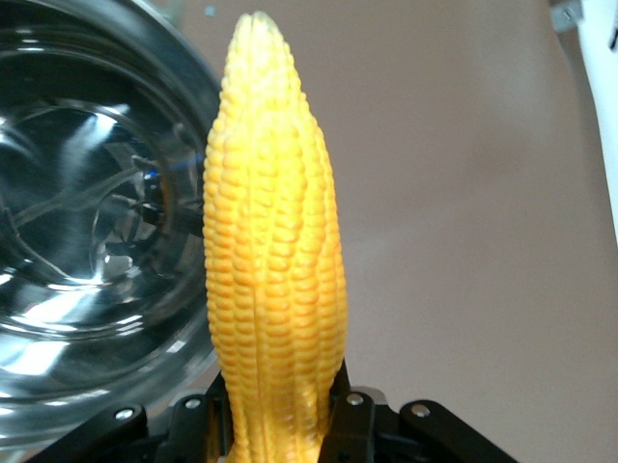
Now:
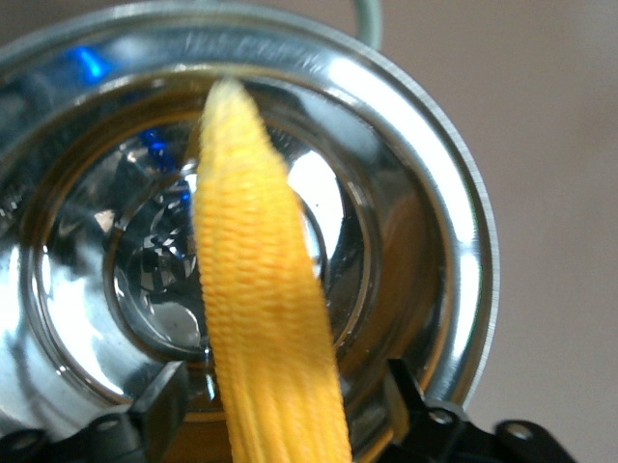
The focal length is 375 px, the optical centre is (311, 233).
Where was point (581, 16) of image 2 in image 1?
[484, 58]
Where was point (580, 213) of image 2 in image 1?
[465, 238]
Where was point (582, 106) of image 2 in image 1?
[478, 138]
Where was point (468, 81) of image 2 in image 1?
[363, 90]
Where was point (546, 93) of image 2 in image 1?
[441, 118]
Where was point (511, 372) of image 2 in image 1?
[374, 374]
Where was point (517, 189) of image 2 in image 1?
[400, 199]
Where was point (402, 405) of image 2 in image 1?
on the gripper
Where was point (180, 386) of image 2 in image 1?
on the gripper
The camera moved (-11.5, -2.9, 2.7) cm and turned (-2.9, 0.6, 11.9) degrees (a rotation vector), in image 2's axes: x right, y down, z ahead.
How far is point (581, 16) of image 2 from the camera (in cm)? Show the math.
In image 1: (484, 58)
Lens distortion: small
Corrected for the turn = (484, 58) rotated by (2.9, -0.6, -11.9) degrees = (441, 3)
Disparity in x = 441 - 581 = -140 px
Pixels from centre = 441 - 311 = 130 px
Depth = (focal length · move right - pixels from centre · move ahead) / disparity = (375 · (-11.5) - 130 · 2.7) / (-140) = (-4312.5 - 351) / (-140) = -4663.5 / (-140) = 33.3 cm
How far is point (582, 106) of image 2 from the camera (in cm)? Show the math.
In image 1: (478, 138)
Lens distortion: small
Corrected for the turn = (478, 138) rotated by (2.9, -0.6, -11.9) degrees = (451, 85)
Disparity in x = 451 - 582 = -131 px
Pixels from centre = 451 - 311 = 140 px
Depth = (focal length · move right - pixels from centre · move ahead) / disparity = (375 · (-11.5) - 140 · 2.7) / (-131) = (-4312.5 - 378) / (-131) = -4690.5 / (-131) = 35.8 cm
